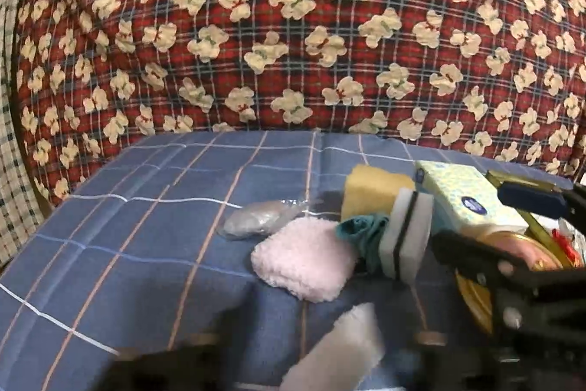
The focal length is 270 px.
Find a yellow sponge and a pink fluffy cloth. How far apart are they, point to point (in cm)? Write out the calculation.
Yellow sponge: pixel (371, 188), depth: about 22.6 cm
Pink fluffy cloth: pixel (304, 259), depth: about 17.8 cm
Gap in the image plane: about 7.8 cm
Depth gap = 22.6 - 17.8 = 4.8 cm
Total distance = sqrt(gap in the image plane^2 + depth gap^2) = sqrt(7.8^2 + 4.8^2) = 9.2 cm
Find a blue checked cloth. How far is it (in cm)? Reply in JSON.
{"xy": [131, 263], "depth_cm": 19.2}
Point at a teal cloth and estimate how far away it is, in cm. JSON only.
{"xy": [362, 231], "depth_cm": 18.3}
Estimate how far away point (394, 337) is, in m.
0.164
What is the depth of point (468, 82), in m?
0.423
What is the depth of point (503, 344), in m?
0.067
